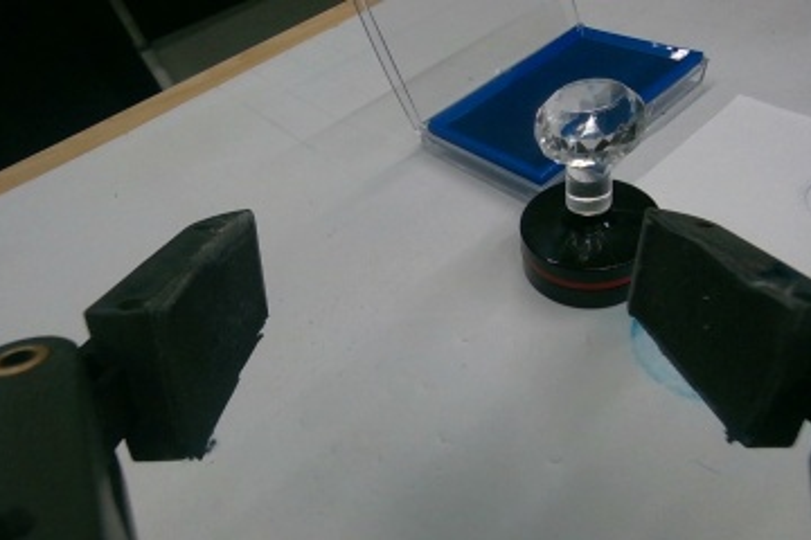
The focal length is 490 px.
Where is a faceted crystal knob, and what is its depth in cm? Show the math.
Position in the image: (591, 118)
Endpoints: (565, 178), (609, 79)
Size in pixels = sqrt((609 - 565)^2 + (178 - 79)^2) = 108 px
Real size ≈ 3.4 cm
Depth = focal length * real size / size in pixels = 490 * 3.4 / 108 = 15.4 cm
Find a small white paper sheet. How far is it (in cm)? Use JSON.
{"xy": [787, 176], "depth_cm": 21.2}
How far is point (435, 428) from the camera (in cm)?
16.7
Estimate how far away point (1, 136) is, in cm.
136.9
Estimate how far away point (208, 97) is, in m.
0.39
